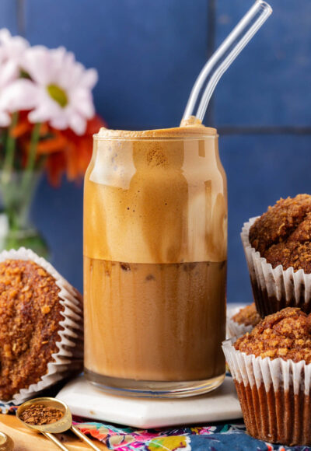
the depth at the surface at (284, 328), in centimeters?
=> 47 cm
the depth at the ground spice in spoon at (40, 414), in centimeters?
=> 50 cm
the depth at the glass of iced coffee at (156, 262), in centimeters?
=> 49 cm
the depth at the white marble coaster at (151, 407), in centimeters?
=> 49 cm
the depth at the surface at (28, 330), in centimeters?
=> 52 cm
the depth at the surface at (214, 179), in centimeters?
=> 51 cm
